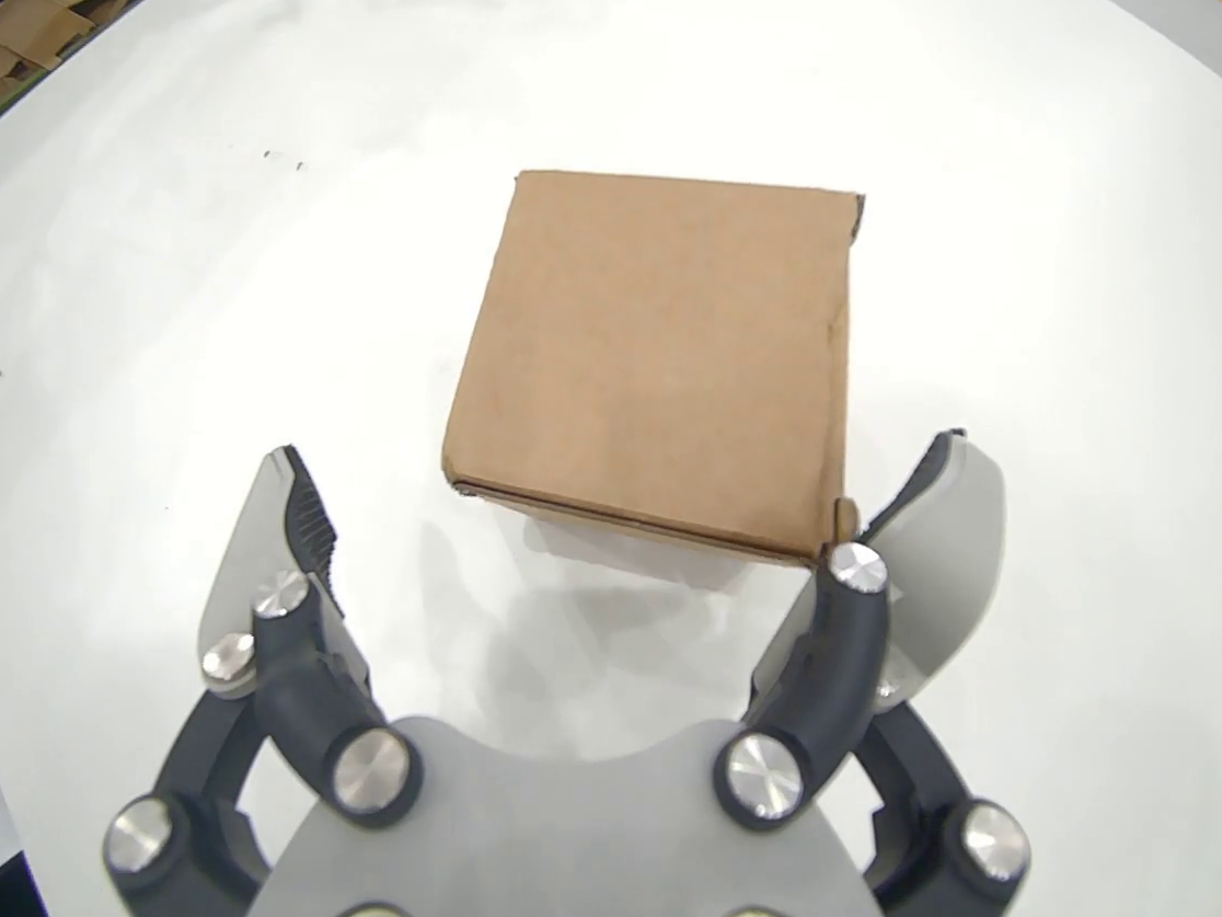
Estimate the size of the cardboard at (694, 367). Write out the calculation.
Physical span ≈ 7.9 cm
Opposite edges: (468, 351), (846, 378)
Span in the image = √((846 - 468)² + (378 - 351)²) = 379 px
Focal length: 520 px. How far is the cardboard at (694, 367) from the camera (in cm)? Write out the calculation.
Depth = focal length · physical span / span in the image = 520 · 7.9 / 379 = 10.8 cm
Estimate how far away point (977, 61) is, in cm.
21.2
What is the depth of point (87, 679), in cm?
19.2
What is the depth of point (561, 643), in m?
0.174
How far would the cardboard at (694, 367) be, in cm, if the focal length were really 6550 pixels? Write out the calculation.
Depth = focal length · physical span / span in the image = 6550 · 7.9 / 379 = 136.5 cm
